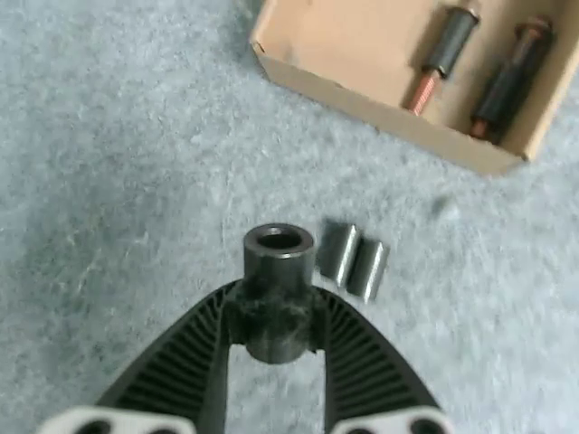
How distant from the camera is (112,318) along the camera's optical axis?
0.267 m

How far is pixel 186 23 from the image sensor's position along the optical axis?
0.270m

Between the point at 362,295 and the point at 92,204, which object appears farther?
the point at 92,204

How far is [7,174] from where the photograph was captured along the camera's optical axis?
28.1cm

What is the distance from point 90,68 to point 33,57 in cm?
4.4

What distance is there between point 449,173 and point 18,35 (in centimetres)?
30.7

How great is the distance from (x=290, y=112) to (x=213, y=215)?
0.268ft

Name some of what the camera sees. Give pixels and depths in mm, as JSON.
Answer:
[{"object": "held sleeve", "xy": [276, 272], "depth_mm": 97}, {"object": "cardboard box", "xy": [363, 99], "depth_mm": 211}]

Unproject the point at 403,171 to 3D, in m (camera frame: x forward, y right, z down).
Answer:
(0.248, 0.062, -0.028)

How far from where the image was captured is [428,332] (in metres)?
0.243

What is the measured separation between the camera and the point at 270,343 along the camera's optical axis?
103 mm

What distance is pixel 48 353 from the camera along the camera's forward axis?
27.1 centimetres

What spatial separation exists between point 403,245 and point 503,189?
0.066m

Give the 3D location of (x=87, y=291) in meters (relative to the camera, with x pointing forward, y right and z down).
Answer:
(0.269, -0.140, 0.049)

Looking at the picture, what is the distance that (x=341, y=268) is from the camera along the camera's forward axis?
0.237m

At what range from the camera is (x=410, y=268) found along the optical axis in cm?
24.6

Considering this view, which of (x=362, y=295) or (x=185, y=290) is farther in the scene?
(x=185, y=290)
